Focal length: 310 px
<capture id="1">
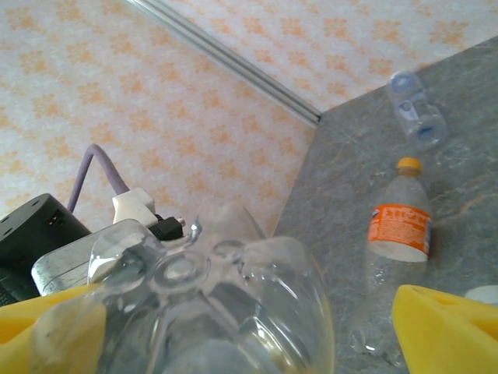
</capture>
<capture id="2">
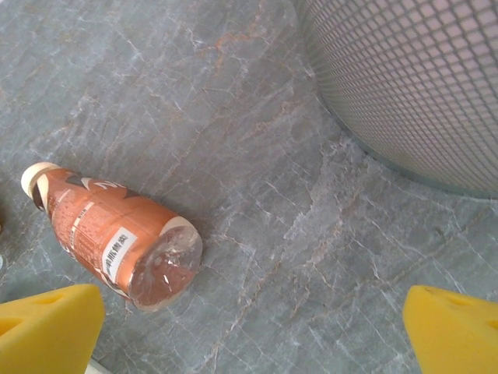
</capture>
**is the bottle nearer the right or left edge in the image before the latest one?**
right

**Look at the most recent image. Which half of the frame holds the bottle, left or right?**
left

